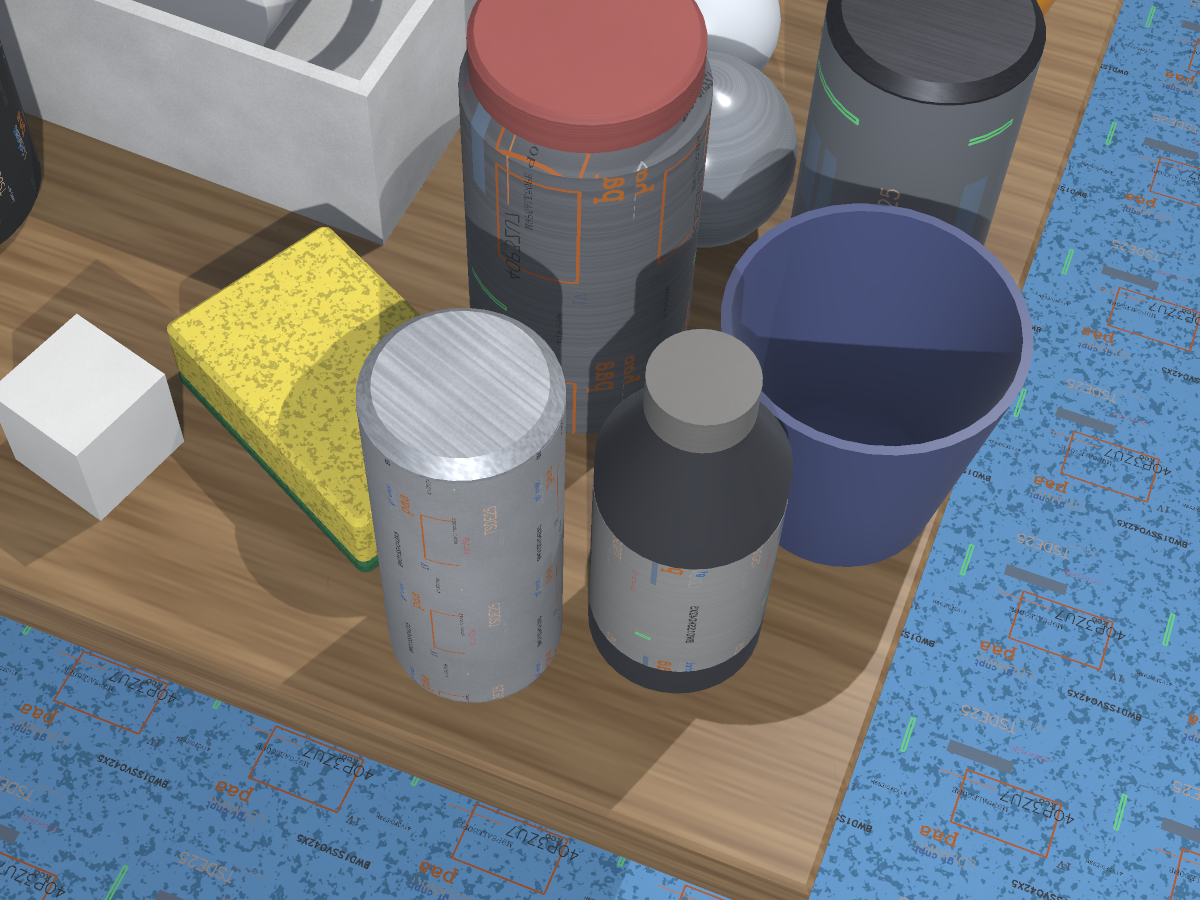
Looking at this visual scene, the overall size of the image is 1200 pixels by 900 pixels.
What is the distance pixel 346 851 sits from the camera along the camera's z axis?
1462 mm

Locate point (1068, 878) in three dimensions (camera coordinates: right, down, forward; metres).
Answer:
(0.357, 0.326, 1.465)

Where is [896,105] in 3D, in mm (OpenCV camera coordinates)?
(87, -101, 565)

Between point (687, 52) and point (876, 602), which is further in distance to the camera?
point (876, 602)

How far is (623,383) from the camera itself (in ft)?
1.997

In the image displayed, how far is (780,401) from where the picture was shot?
0.629m

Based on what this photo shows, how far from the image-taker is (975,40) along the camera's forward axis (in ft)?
1.863

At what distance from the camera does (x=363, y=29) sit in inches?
28.67

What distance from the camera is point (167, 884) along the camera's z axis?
4.741 ft

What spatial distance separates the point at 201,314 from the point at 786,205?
0.697 feet

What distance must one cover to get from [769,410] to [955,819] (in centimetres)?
102.7

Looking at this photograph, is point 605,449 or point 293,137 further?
point 293,137

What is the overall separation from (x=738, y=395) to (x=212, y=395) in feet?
0.680

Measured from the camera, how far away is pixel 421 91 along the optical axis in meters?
0.657

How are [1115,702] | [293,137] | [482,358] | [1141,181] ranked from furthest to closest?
[1141,181] > [1115,702] > [293,137] > [482,358]

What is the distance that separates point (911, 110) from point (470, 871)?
3.293 ft

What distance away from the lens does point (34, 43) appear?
2.190 ft
